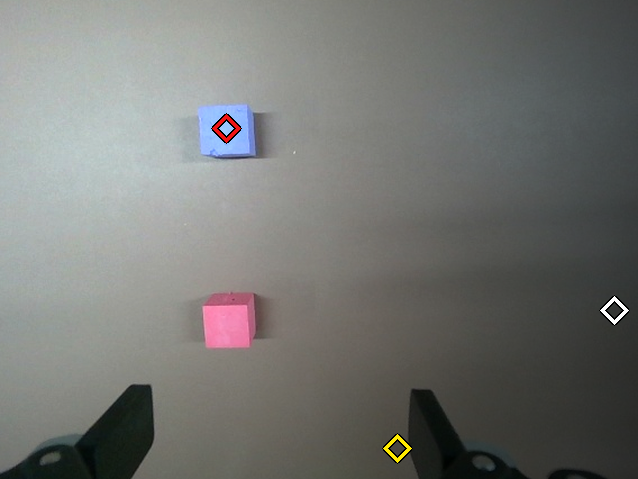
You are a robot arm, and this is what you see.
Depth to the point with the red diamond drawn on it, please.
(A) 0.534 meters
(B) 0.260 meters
A

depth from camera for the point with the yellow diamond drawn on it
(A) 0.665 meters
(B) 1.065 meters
A

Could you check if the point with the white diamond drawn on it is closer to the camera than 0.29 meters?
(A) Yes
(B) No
B

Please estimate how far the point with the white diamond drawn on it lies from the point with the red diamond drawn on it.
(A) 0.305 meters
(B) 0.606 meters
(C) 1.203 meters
B

